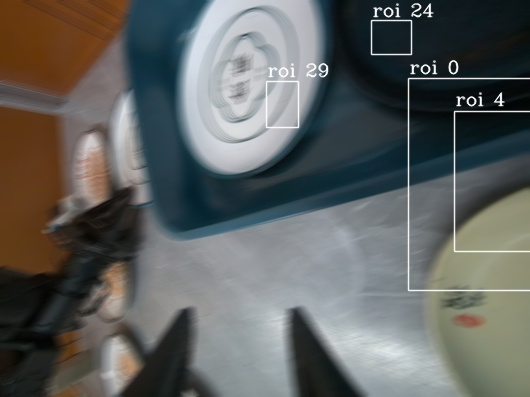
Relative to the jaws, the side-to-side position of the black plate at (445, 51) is 5 inches right.
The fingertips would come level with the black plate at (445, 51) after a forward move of 3 inches.
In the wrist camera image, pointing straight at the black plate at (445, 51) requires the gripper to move up.
